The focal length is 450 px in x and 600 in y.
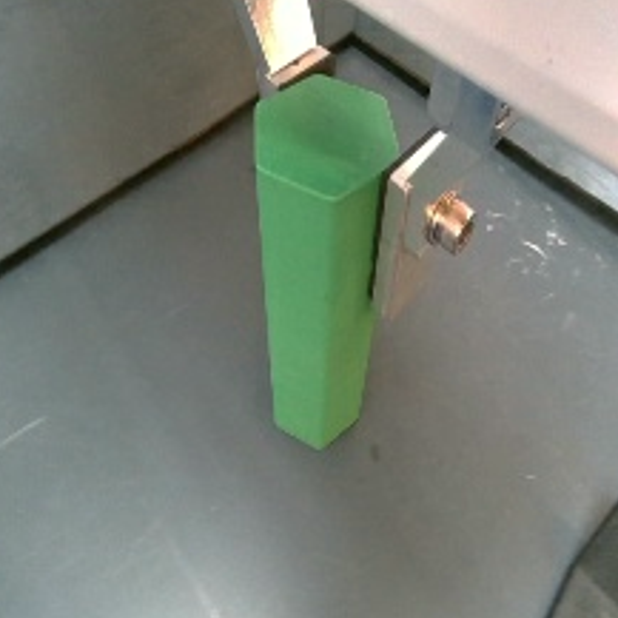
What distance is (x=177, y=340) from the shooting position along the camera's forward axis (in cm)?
20.7

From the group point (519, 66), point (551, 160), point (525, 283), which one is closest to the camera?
point (519, 66)

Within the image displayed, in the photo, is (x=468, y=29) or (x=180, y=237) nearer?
(x=468, y=29)

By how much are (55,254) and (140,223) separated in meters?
0.04

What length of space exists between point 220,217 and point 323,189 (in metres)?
0.14

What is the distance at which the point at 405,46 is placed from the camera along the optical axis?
0.31m

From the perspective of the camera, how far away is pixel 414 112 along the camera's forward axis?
29.8 centimetres

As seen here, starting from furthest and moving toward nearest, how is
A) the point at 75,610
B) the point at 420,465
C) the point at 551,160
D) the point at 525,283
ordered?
the point at 551,160, the point at 525,283, the point at 420,465, the point at 75,610

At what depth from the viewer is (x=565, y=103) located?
0.06 metres

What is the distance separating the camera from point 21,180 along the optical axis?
22.3 cm

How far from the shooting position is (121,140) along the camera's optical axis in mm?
247

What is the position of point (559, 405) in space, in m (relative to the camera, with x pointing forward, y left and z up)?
(0.194, -0.112, -0.032)

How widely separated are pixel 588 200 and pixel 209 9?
0.772 feet

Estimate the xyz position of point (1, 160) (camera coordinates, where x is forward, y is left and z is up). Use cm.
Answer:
(21.8, 14.8, 5.4)

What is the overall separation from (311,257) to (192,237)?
0.13 meters

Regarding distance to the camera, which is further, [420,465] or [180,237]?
[180,237]

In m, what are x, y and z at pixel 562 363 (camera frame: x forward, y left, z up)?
(0.205, -0.119, -0.019)

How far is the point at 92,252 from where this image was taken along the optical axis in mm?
233

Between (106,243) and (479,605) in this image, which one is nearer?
(479,605)

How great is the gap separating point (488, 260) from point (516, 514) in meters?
0.10

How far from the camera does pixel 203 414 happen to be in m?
0.19

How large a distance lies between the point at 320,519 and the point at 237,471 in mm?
36

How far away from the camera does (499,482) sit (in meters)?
0.18
